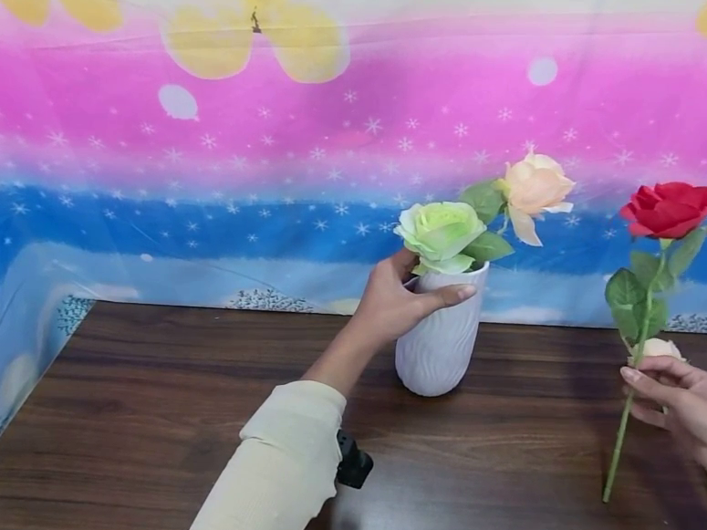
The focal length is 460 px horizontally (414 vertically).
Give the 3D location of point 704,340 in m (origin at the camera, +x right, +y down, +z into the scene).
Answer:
(0.531, 0.127, 0.686)

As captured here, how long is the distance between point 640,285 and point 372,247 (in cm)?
30.4

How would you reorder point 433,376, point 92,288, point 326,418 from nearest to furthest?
point 326,418
point 433,376
point 92,288

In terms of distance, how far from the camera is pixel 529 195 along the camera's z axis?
413 millimetres

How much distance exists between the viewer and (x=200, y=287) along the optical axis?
67.3 cm

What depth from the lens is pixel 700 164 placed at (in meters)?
0.496

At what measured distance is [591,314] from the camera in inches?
26.36

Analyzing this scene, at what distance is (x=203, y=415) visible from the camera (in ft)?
1.858

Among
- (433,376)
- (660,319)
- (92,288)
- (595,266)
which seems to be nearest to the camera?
(660,319)

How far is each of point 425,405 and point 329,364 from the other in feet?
0.834

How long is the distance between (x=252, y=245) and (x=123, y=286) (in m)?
0.230

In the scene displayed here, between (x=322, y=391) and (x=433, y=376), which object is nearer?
(x=322, y=391)

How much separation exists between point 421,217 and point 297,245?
250mm

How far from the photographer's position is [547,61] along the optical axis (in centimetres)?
43.1

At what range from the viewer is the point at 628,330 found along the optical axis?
0.461m

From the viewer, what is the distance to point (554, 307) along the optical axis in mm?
665

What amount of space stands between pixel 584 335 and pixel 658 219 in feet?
1.065

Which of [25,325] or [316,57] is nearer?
[316,57]

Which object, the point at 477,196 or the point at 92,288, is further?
the point at 92,288

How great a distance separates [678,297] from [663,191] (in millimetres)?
313

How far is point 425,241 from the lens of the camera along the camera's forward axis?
0.398 metres

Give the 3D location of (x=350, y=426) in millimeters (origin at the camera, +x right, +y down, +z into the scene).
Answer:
(-4, 220, 562)

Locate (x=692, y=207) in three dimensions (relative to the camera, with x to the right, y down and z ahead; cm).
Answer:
(30.0, -5.6, 40.0)
